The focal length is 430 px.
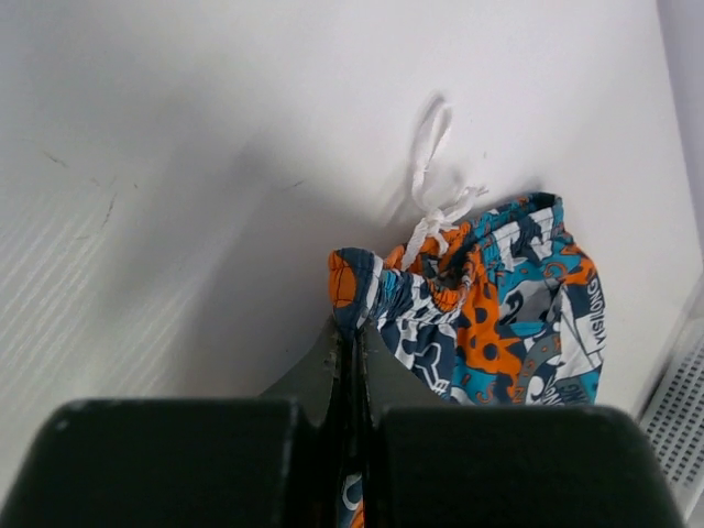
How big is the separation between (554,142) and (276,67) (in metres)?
0.25

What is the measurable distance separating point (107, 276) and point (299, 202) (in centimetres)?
10.0

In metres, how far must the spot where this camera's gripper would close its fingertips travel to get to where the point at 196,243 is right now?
0.10

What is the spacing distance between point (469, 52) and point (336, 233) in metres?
0.14

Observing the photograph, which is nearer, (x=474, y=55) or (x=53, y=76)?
(x=53, y=76)

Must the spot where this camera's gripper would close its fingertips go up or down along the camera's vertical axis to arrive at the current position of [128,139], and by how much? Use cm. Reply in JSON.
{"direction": "up", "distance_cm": 7.2}

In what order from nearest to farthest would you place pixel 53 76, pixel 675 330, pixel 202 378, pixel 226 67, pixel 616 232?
pixel 53 76
pixel 226 67
pixel 202 378
pixel 616 232
pixel 675 330

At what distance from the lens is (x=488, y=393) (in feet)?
0.98

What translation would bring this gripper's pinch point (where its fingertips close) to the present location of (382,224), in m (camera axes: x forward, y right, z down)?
(0.122, 0.021, -0.044)

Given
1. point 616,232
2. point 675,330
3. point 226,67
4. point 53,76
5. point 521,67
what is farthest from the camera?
point 675,330

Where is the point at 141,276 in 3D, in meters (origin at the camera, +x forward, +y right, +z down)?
(0.200, -0.098, 0.004)

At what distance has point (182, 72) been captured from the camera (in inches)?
7.26

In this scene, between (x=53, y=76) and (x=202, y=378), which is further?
(x=202, y=378)

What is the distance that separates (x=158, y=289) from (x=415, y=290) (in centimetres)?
13.3

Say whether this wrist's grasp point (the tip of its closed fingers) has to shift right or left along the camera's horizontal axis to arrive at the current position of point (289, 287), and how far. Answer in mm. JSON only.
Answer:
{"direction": "left", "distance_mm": 34}

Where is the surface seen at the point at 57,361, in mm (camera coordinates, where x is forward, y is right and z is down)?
(191, -131, 42)

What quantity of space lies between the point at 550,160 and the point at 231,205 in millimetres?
269

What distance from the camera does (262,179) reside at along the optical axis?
219mm

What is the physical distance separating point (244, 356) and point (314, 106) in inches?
5.62

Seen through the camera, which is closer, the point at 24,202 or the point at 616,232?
the point at 24,202

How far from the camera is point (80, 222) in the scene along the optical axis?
180mm

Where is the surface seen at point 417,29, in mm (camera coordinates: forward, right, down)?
(242, 38, -135)

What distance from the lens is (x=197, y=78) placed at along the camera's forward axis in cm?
18.9

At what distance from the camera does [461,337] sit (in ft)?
0.96

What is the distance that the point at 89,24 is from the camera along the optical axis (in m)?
0.16

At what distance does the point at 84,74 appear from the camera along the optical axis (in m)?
0.17

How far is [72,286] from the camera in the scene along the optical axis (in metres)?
0.18
